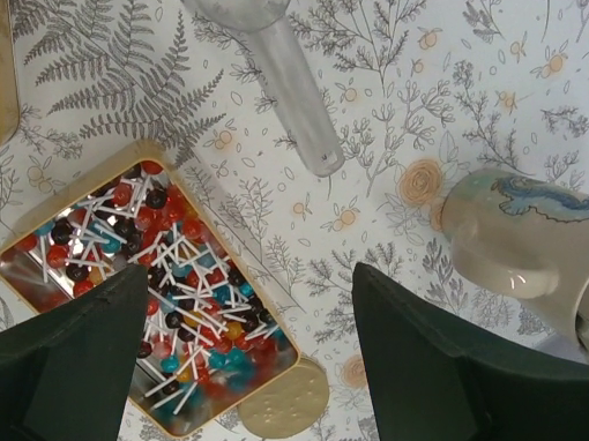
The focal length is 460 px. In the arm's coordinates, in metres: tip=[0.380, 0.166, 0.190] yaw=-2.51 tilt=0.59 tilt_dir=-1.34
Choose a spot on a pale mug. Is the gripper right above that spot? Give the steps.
Pale mug: pixel (537, 243)
Where the gripper would land: (189, 162)
Offset right in the picture ≈ 0.200 m
Offset up in the picture ≈ -0.040 m
Picture right, in the arm's axes = (cos(yaw), sin(yaw)) = (cos(-2.51), sin(-2.51)) = (-0.807, -0.590)
Picture up, in the arm's axes = (-sin(yaw), cos(yaw)) = (0.590, -0.807)
Move = offset right * picture right + offset up * picture up = 0.200 * (-0.807, -0.590) + (-0.040) * (0.590, -0.807) = (-0.185, -0.086) m
Target = tip + move = (0.380, 0.166) + (-0.185, -0.086) = (0.195, 0.080) m
Length of the move = sqrt((-0.185)^2 + (-0.086)^2) = 0.204 m
Lined up (within 0.02 m)? 0.204 >= 0.02, so no
